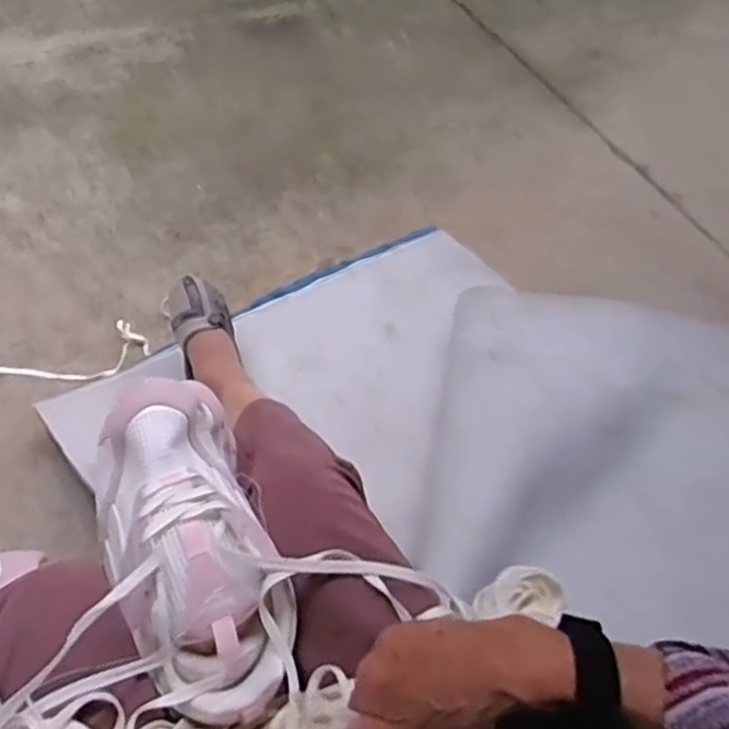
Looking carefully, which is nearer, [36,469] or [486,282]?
[36,469]

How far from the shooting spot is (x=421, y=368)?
43.43 inches

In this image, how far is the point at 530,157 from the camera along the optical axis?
4.811ft

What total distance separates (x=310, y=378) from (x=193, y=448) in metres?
0.50

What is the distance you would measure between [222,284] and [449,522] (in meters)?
0.52

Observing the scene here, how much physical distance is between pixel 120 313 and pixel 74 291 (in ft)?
0.38

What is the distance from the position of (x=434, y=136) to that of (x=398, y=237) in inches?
14.25

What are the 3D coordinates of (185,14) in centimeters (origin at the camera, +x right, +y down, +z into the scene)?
(-46.2, -90.8, 171.1)

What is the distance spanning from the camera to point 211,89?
1.58m

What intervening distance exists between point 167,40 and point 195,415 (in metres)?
1.35

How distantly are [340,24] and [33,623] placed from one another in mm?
1700

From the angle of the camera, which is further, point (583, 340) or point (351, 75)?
point (351, 75)

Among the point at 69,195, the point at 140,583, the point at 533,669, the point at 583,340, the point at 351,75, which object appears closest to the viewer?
the point at 533,669

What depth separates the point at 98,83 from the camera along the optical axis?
150.9 centimetres

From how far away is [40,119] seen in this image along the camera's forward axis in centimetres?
140.2

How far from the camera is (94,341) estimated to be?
1096 mm

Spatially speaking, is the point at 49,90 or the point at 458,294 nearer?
the point at 458,294

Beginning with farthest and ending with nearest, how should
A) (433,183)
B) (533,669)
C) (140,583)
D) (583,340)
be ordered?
1. (433,183)
2. (583,340)
3. (140,583)
4. (533,669)

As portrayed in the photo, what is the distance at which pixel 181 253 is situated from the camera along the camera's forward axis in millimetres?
1224

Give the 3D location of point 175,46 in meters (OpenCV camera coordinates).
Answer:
(-0.458, -0.775, 1.618)

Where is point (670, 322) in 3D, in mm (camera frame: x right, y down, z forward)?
(463, -73, 1176)

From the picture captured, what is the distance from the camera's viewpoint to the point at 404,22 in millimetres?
1851

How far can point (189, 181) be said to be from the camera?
4.437 feet
